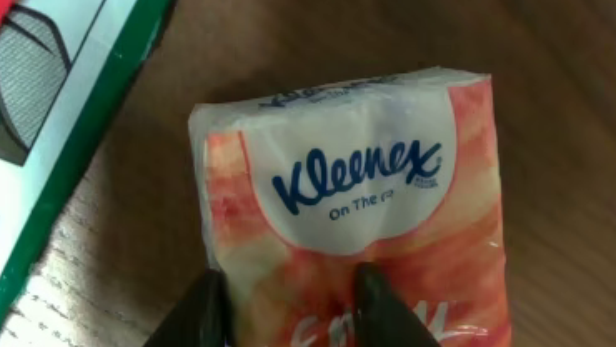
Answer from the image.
Centering the claw on the package located at [348, 167] means moving it 1.1 cm to the right and 3.0 cm up.
